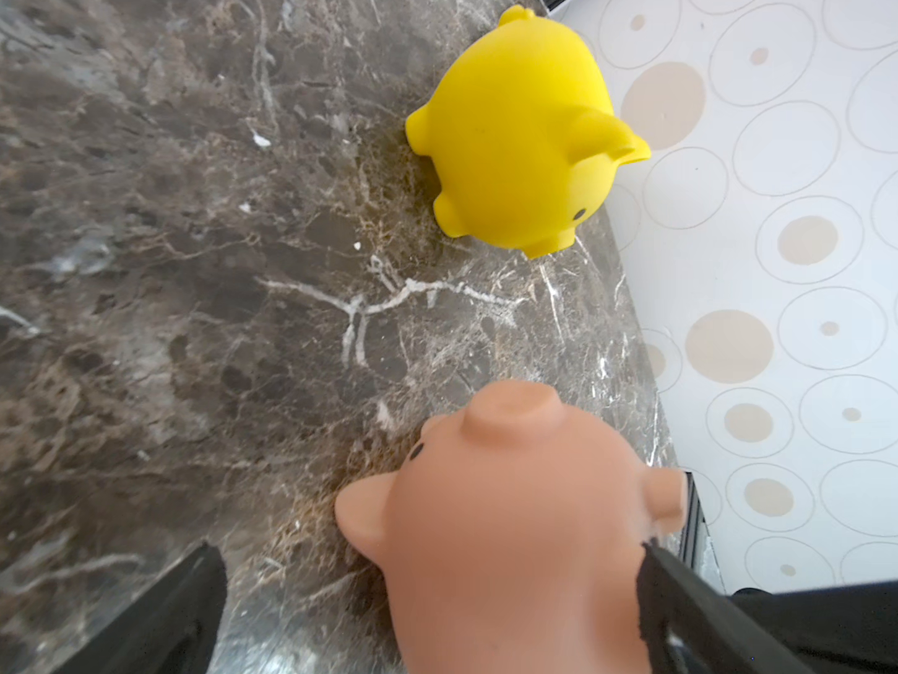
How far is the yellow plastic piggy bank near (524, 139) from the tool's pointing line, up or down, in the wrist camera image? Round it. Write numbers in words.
Up: eight centimetres.
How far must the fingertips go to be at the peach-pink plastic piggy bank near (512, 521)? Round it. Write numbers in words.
Three centimetres.
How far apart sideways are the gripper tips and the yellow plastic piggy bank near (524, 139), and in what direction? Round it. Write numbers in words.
Right: five centimetres.
